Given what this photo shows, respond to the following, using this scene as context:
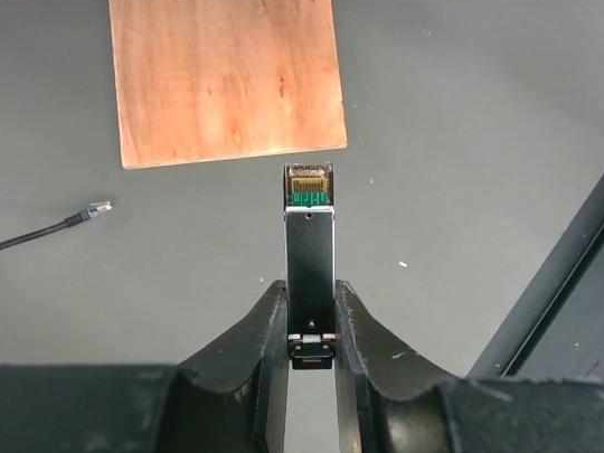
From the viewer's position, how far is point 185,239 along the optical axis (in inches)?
17.17

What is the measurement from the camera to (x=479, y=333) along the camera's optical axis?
0.44 metres

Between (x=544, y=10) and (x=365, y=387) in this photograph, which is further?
(x=544, y=10)

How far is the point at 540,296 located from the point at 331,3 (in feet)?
1.23

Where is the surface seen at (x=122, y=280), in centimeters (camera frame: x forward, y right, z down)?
(43.2, -17.7, 5.3)

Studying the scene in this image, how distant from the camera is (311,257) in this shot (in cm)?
12.4

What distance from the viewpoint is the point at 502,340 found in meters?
0.44

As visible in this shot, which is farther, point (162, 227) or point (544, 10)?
point (544, 10)

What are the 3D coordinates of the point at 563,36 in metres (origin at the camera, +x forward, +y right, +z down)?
(0.463, 0.280, -0.204)

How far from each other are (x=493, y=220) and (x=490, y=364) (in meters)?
0.15

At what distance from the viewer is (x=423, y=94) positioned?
454 millimetres

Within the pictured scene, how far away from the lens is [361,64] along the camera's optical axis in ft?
1.49

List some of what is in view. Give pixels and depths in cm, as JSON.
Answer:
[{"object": "wooden board", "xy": [225, 62], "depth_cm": 43.8}, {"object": "plug", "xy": [310, 241], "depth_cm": 12.3}]

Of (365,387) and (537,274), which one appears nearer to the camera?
(365,387)

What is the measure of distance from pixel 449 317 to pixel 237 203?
243mm

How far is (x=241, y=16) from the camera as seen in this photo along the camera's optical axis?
0.44 meters

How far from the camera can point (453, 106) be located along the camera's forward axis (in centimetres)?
45.4

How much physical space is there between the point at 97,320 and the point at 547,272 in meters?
0.46
